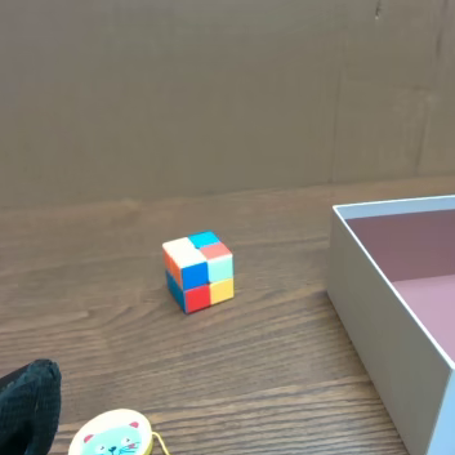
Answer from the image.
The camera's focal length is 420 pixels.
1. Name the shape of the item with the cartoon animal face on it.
Round, like a disc
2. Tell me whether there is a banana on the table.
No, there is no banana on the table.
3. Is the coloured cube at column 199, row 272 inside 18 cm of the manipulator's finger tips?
nope
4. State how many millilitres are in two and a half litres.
2,500 millilitres
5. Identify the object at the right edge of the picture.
It is an open box, pale on the outside and pink on the inside.
